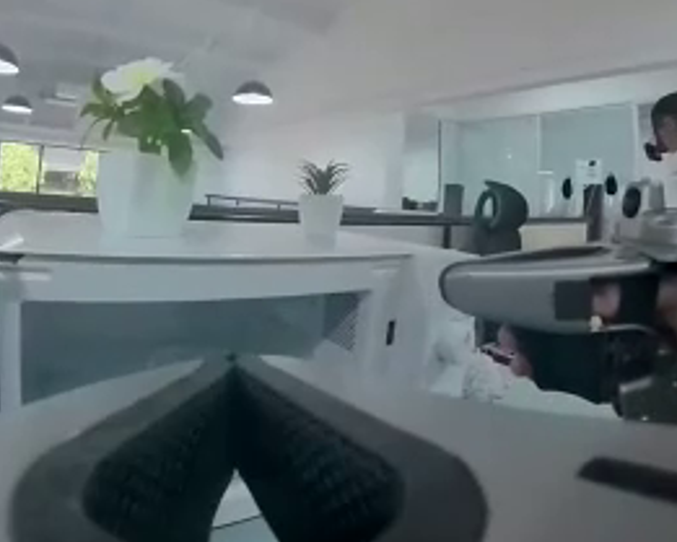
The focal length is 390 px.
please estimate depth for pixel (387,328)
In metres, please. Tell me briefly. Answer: Relative to the camera, pixel (387,328) sits at a depth of 0.387 m.
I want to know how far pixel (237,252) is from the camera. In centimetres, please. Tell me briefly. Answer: Pixel (237,252) has a depth from the camera of 27.5 cm.
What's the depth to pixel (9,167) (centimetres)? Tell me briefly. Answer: Along the camera's viewing axis, pixel (9,167) is 408.2 cm out.
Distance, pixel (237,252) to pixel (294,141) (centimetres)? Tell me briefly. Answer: The vector from pixel (237,252) to pixel (294,141) has a length of 527.7 cm.
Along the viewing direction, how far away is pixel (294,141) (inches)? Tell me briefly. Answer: From the lens, pixel (294,141) is about 205.6 in away.
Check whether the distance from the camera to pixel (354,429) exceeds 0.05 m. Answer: Yes
